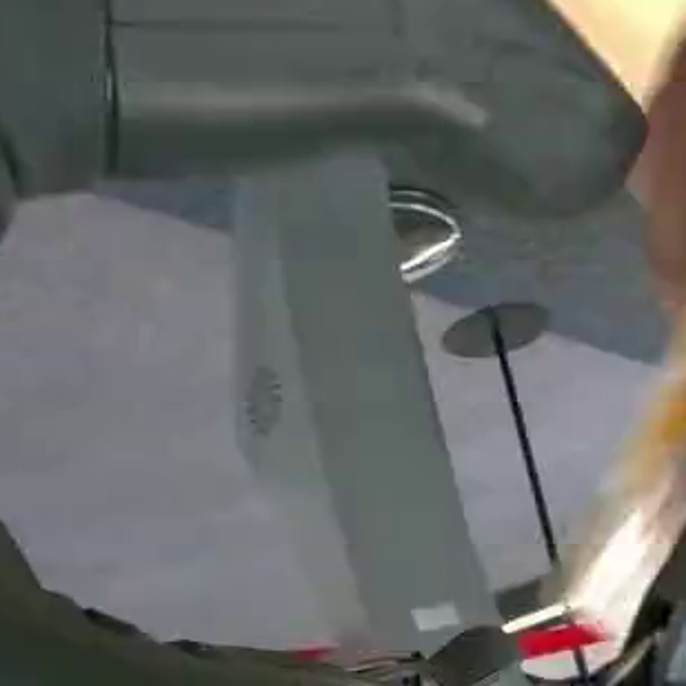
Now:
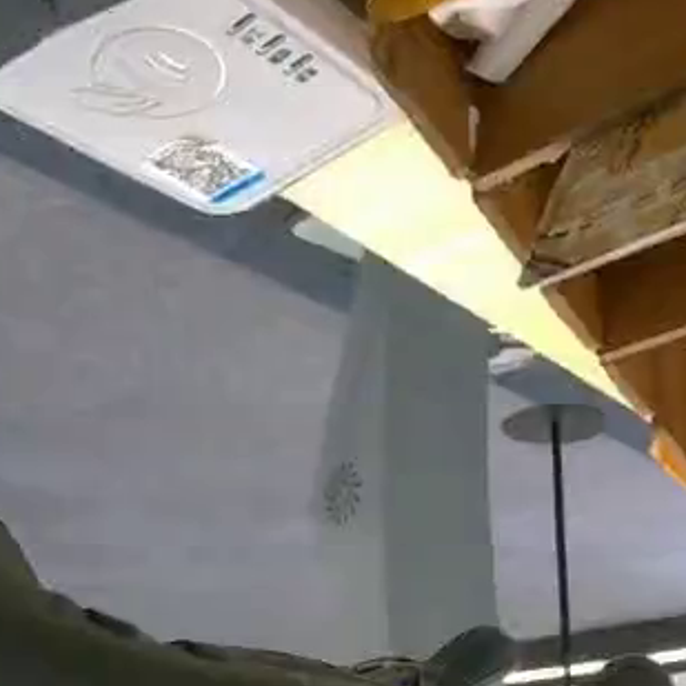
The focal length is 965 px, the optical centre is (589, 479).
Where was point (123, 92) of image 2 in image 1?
out of view
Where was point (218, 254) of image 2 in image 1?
[90, 195]
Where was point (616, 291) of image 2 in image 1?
out of view
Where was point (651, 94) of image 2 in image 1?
out of view
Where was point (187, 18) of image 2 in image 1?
out of view
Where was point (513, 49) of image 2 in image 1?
out of view
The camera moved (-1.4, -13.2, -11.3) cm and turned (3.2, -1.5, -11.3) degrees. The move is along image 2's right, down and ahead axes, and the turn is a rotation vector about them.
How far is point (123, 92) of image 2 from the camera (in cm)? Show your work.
In image 1: out of view, so can't triangulate
Depth: about 22.9 cm
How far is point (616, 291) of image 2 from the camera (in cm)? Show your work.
In image 1: out of view, so can't triangulate
Depth: about 22.6 cm
